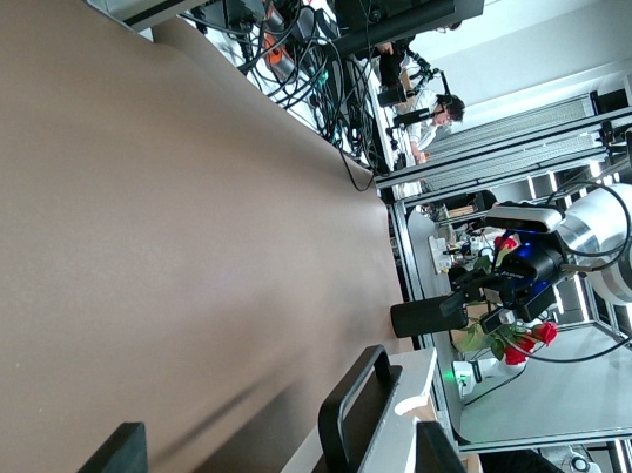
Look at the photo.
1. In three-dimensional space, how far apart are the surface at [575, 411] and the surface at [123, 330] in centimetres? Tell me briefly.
Estimated: 244.9 cm.
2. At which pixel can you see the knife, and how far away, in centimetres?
No knife in view, so I can't say.
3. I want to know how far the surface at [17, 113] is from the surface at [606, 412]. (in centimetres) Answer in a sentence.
I get 251.6 cm.
